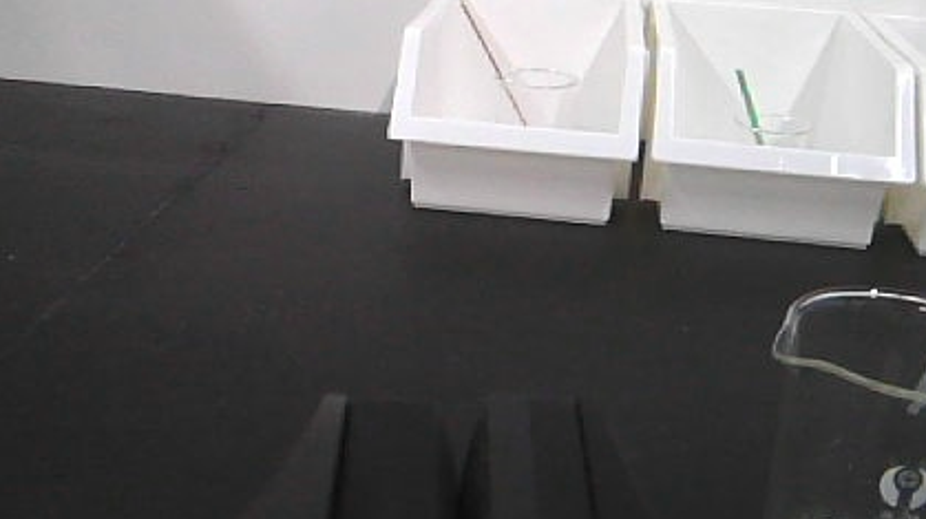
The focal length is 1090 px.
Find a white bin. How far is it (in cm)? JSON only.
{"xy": [816, 67], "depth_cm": 84.1}
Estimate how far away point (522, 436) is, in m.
0.104
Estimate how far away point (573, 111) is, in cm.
78.5
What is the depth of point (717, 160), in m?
0.662
